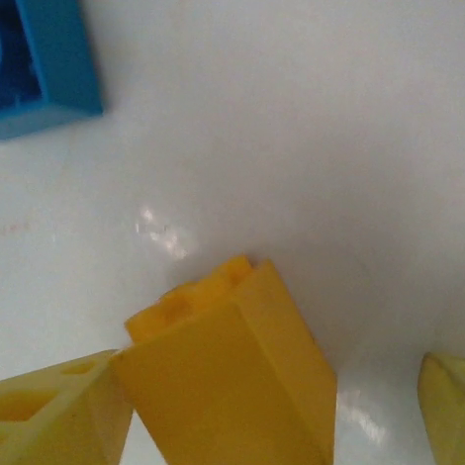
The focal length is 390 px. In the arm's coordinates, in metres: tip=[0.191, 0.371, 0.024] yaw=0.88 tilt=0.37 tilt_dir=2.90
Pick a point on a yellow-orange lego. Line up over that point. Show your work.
Yellow-orange lego: pixel (231, 381)
Going straight down, the gripper lands at: (278, 370)
Gap right in the image ≈ -0.006 m
Gap up in the image ≈ 0.008 m, ignoring height (the point only appears below the landing spot because of the viewpoint)
Image right, in the arm's axes = (cos(yaw), sin(yaw)) = (cos(0.88), sin(0.88)) = (0.637, 0.771)
Image up, in the arm's axes = (-sin(yaw), cos(yaw)) = (-0.771, 0.637)
Move = gap right · image right + gap up · image up = -0.006 · (0.637, 0.771) + 0.008 · (-0.771, 0.637) = (-0.010, 0.000) m
Target = tip + move = (0.191, 0.371) + (-0.010, 0.000) = (0.181, 0.371) m
Distance to move = √((-0.010)² + 0.000²) = 0.010 m
Already lined up (within 0.02 m)? 0.010 < 0.02, so yes
